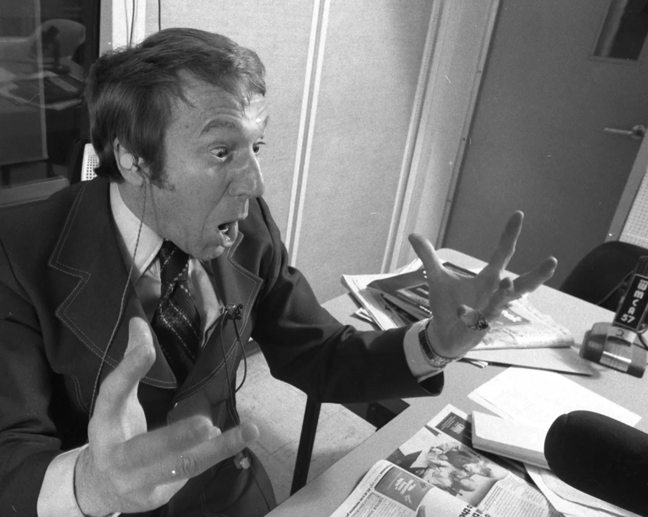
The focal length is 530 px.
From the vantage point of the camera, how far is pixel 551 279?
3.09m

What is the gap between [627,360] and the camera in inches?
49.6

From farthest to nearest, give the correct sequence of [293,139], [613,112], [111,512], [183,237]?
[613,112] > [293,139] > [183,237] > [111,512]

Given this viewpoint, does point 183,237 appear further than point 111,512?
Yes

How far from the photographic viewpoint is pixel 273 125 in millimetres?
2018

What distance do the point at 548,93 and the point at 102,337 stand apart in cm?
261

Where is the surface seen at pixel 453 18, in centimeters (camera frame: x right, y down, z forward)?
(62, -116, 258)

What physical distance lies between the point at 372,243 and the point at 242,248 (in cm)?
186

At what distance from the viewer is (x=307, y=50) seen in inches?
78.7

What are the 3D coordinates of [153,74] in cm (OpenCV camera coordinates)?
(-25, -27, 77)

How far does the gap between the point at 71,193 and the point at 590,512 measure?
3.22ft

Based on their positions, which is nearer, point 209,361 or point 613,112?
point 209,361

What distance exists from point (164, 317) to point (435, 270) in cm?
48

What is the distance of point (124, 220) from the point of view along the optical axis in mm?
887

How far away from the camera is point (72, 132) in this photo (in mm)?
1397

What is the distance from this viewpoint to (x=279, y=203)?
86.1 inches

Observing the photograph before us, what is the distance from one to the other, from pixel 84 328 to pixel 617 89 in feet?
8.89

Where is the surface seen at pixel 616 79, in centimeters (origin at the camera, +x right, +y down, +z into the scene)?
(143, -87, 261)

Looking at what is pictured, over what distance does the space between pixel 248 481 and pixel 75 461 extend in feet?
1.59

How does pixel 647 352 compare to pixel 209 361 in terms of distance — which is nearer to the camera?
pixel 209 361

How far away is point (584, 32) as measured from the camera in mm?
2617

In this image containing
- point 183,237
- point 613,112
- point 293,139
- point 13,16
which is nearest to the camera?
point 183,237

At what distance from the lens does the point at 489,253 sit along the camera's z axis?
10.2 ft
